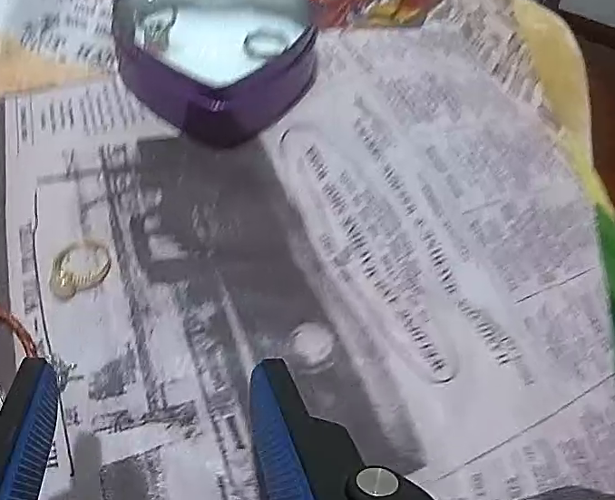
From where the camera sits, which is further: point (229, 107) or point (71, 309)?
point (229, 107)

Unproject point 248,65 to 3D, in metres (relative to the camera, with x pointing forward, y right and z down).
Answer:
(0.242, -0.024, -0.082)

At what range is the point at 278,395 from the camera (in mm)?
108

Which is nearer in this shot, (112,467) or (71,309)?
(112,467)

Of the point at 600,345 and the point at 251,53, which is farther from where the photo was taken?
the point at 251,53

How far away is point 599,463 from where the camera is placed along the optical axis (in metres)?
0.172

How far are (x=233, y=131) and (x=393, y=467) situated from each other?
150mm

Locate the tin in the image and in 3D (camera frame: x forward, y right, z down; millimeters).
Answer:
[219,83], at (215, -33, -66)

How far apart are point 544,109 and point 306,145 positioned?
0.600ft

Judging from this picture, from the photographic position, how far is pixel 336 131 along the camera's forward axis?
251 mm

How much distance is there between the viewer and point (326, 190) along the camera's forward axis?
22.9 cm

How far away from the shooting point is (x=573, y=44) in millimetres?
462

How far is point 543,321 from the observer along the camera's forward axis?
21.1 centimetres

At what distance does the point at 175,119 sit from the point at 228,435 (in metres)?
0.142

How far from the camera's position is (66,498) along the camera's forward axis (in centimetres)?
12.8

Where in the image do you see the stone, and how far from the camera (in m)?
(81,269), 0.179 m

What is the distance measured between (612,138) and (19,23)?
5.018ft

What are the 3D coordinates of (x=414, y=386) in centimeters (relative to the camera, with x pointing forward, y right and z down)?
(17.1, 3.5, 4.2)

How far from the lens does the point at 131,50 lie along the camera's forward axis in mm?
230
